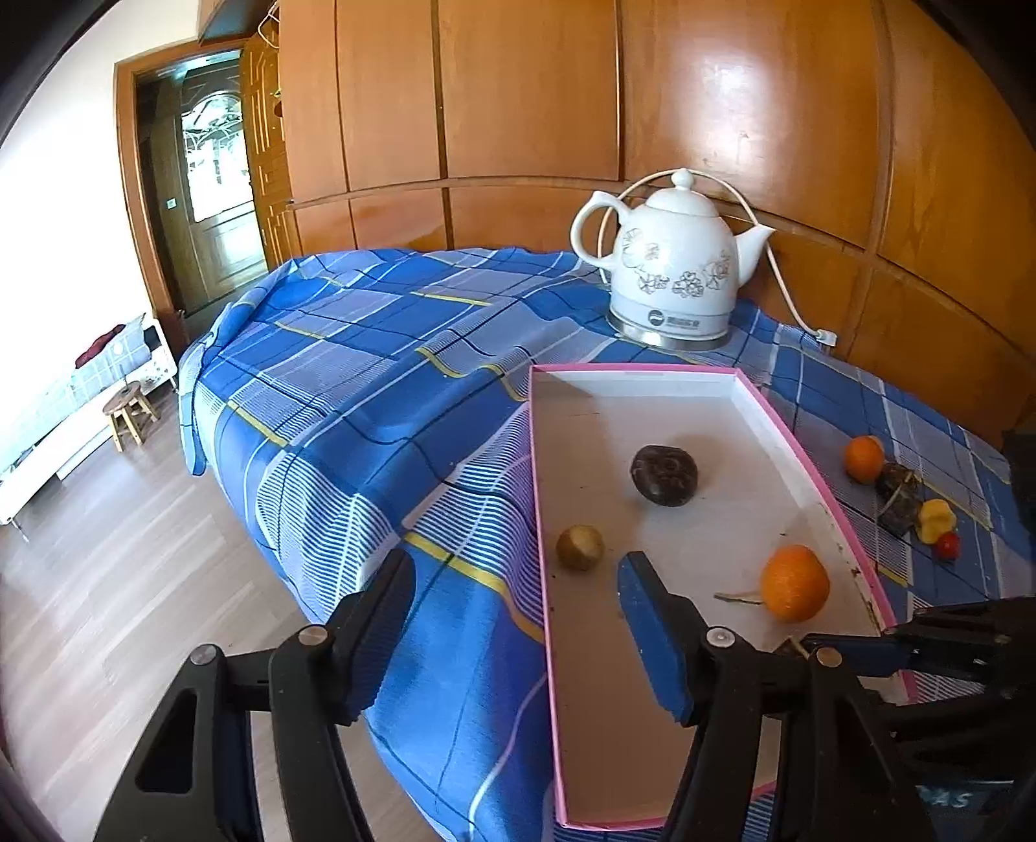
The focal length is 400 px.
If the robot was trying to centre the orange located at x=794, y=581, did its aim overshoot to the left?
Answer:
yes
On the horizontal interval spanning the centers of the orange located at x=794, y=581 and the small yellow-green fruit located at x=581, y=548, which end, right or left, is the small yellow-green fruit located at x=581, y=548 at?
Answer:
left
